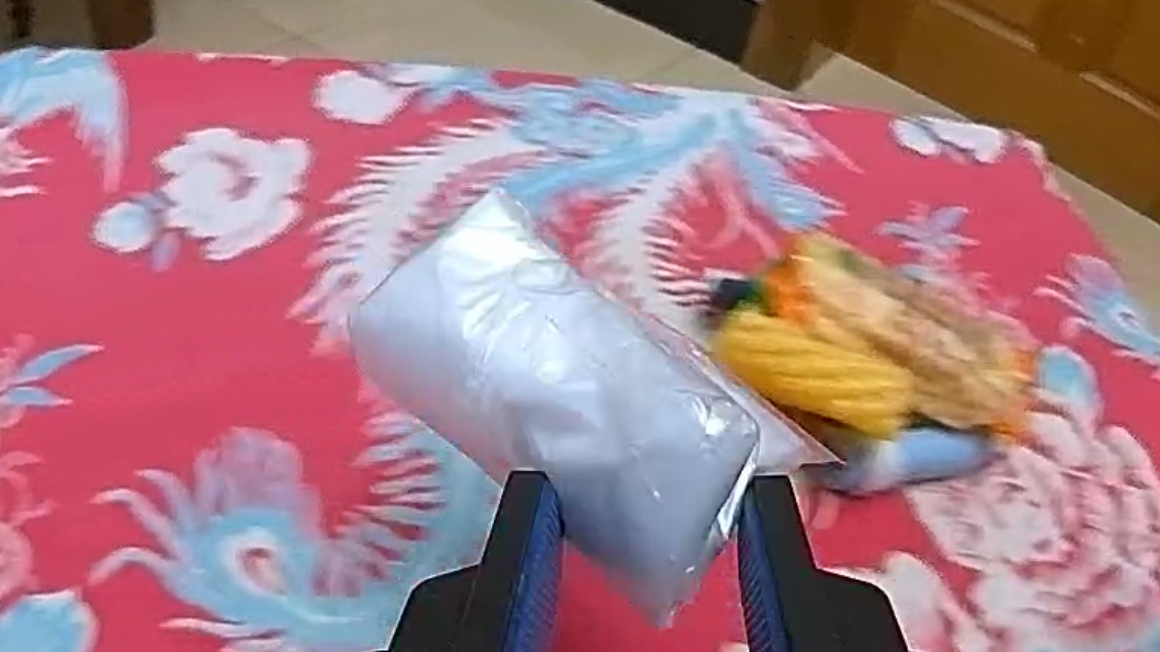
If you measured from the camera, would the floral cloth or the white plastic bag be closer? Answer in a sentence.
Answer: Between the floral cloth and the white plastic bag, the one closer to the camera is the white plastic bag.
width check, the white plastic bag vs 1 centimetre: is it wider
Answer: yes
